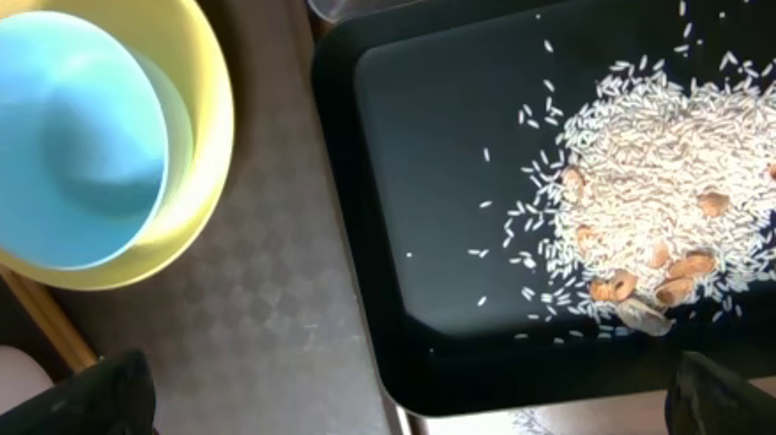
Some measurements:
Test item: indicate whether the black tray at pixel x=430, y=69 is located left or right of the gripper. Answer: right
What's the remaining forward stroke to the black tray? Answer: 20.8 cm
To aim straight at the black tray, how far up or down in the end effector's frame should the gripper travel? Answer: 0.9 cm up
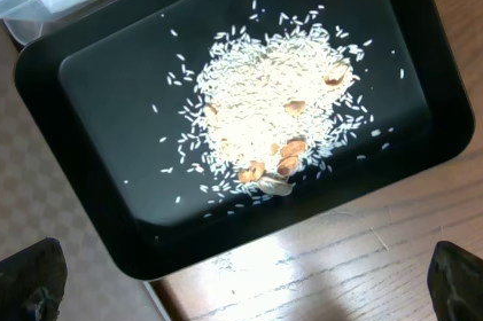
Test item: indicate whether the black tray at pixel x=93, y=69 is located left or right of the gripper. Answer: left
What's the remaining forward stroke to the black tray? Answer: 20.6 cm
